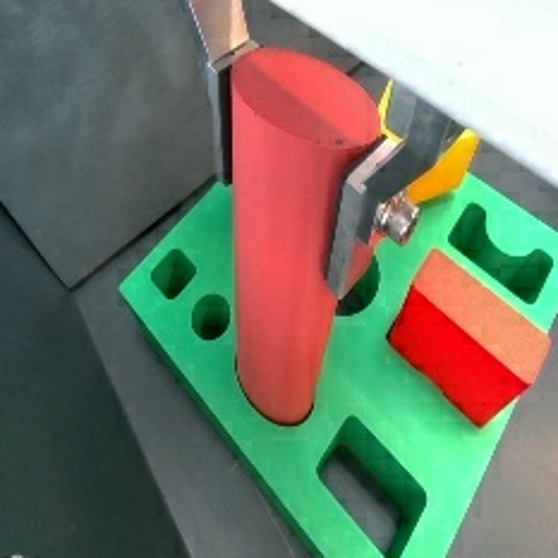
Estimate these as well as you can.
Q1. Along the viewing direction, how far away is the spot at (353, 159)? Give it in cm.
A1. 12.5

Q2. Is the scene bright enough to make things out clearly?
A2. Yes, it is well lit.

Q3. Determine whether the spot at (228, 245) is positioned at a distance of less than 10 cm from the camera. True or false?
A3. false

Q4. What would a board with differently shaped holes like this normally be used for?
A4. Sorting or fitting matching shapes.

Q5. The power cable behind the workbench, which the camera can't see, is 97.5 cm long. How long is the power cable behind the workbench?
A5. 97.5 cm

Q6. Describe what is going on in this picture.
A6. A gripper with two metal fingers holds a tall red cylinder upright at a round hole in a green board with cut-outs of various shapes. Other pieces, including a red block and something yellow, sit on or near the board. The surface underneath is dark grey.

